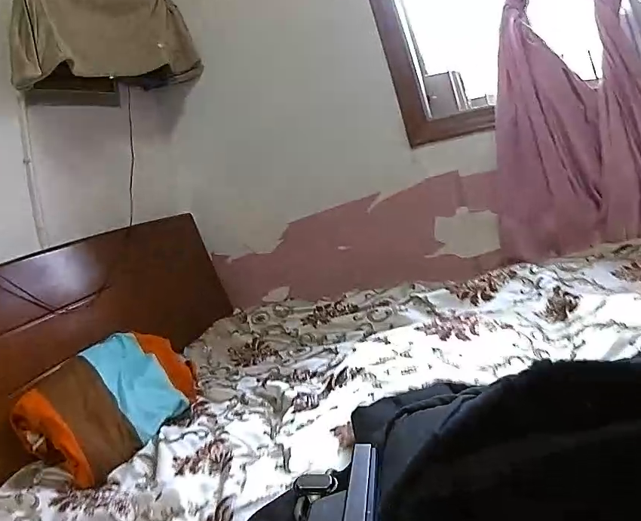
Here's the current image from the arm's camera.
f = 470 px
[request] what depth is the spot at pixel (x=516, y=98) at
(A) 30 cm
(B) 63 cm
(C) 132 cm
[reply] (C) 132 cm
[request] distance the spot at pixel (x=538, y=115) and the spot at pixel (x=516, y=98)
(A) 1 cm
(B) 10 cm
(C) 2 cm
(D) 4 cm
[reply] (B) 10 cm
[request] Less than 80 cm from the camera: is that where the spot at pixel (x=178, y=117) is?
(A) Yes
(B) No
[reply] (B) No
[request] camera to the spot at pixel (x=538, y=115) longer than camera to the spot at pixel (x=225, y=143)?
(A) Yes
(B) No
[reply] (B) No
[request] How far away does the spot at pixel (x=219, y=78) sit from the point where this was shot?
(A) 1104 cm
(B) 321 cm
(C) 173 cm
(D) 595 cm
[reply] (C) 173 cm
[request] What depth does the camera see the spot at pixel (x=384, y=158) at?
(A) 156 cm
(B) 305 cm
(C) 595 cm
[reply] (A) 156 cm
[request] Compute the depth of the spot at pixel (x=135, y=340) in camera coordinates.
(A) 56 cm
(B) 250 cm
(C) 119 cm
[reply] (C) 119 cm
